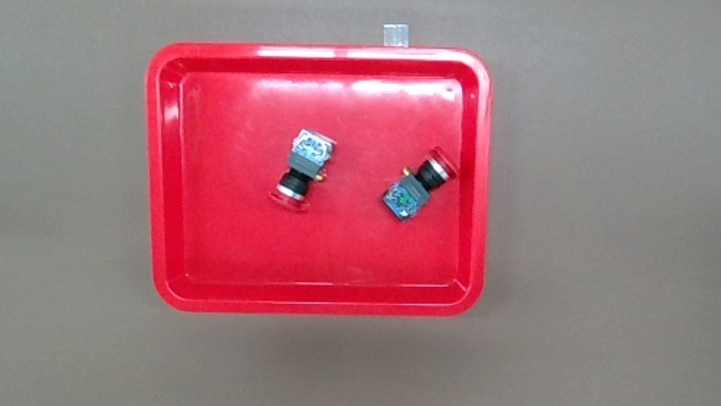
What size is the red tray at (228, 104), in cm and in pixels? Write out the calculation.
Real size ≈ 32.9 cm
Edges: (150, 176), (486, 182)
Apparent size = √((486 - 150)² + (182 - 176)²) = 336 px
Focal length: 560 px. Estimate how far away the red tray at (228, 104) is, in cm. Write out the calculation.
Distance = focal length × real size / apparent size = 560 × 32.9 / 336 = 54.8 cm
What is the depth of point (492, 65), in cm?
55.9
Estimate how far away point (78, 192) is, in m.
0.573
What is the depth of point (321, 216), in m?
0.579
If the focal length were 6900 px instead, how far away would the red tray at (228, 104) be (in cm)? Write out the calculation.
Distance = focal length × real size / apparent size = 6900 × 32.9 / 336 = 675.6 cm
